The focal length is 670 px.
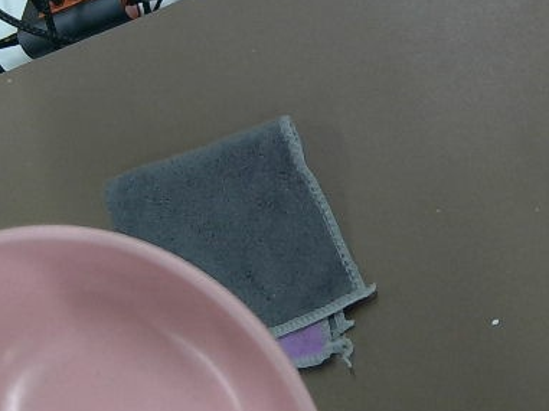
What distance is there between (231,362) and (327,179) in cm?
19.1

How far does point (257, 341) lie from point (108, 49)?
0.290 m

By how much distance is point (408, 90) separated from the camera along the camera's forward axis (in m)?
0.352

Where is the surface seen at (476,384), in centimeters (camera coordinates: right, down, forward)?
(9.8, 8.6, 33.0)

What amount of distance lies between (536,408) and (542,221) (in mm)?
88

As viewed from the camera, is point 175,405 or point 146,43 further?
point 146,43

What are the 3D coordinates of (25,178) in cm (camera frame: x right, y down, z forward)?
(-15.7, -1.7, 41.9)

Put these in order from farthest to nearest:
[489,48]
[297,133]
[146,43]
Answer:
1. [146,43]
2. [297,133]
3. [489,48]

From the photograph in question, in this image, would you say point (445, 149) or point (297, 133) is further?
point (297, 133)

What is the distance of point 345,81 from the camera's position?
36.2 cm

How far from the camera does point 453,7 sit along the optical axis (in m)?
0.348

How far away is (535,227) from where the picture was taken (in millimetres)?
328

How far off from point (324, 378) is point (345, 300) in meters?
0.043

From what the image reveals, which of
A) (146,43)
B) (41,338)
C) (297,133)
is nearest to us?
(41,338)

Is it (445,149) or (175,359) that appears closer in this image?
(175,359)

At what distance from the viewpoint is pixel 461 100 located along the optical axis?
34.3 cm

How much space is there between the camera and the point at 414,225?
34.6 centimetres

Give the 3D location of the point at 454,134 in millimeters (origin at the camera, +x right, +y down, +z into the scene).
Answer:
(93, -37, 343)

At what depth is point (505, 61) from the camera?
33.8 centimetres

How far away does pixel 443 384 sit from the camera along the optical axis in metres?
0.335

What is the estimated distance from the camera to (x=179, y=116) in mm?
390

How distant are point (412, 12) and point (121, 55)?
0.177 metres

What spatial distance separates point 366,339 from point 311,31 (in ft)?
0.559
